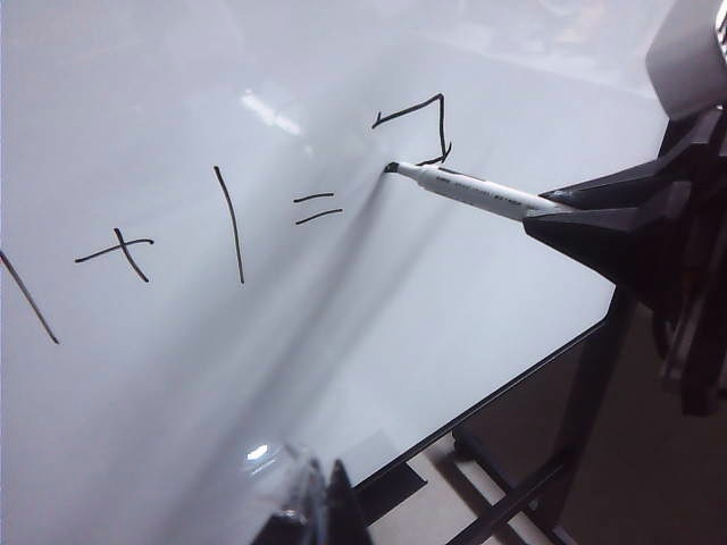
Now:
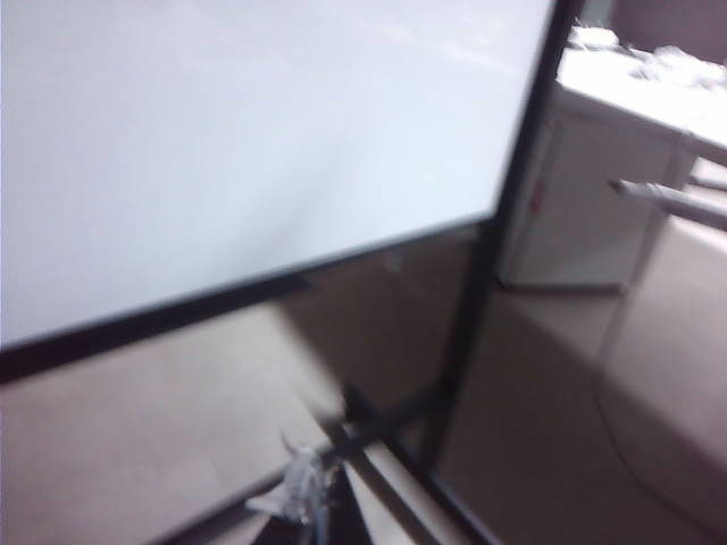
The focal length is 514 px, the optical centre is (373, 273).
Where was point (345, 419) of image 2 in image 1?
[457, 456]
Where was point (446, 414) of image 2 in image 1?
[568, 481]
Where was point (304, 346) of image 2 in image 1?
hidden
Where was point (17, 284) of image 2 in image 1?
out of view
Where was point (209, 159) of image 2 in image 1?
[301, 431]
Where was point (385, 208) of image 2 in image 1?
[485, 373]
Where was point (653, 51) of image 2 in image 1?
out of view
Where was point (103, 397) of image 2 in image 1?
hidden
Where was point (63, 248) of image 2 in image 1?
out of view
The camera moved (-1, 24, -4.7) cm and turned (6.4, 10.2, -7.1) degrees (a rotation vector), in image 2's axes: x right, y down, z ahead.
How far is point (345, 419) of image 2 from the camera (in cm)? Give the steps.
Same point in image 1: (457, 456)
Lens distortion: small
Without the rotation = (457, 456) rotated by (-6.4, -10.2, 7.1) degrees = (339, 525)
Shift in y = 525 - 419 = 106 px
Pixels from centre = 525 - 273 = 252 px
Depth = (focal length * move down - pixels from centre * move ahead) / shift = (514 * 24 - 252 * (-4.7)) / 106 = (12336 - (-1184.4)) / 106 = 13520.4 / 106 = 127.6 cm
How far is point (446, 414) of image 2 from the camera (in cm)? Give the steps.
Same point in image 1: (568, 481)
Lens distortion: small
Without the rotation = (568, 481) rotated by (-6.4, -10.2, 7.1) degrees = (446, 557)
Shift in y = 557 - 414 = 143 px
Pixels from centre = 557 - 273 = 284 px
Depth = (focal length * move down - pixels from centre * move ahead) / shift = (514 * 24 - 284 * (-4.7)) / 143 = (12336 - (-1334.8)) / 143 = 13670.8 / 143 = 95.6 cm
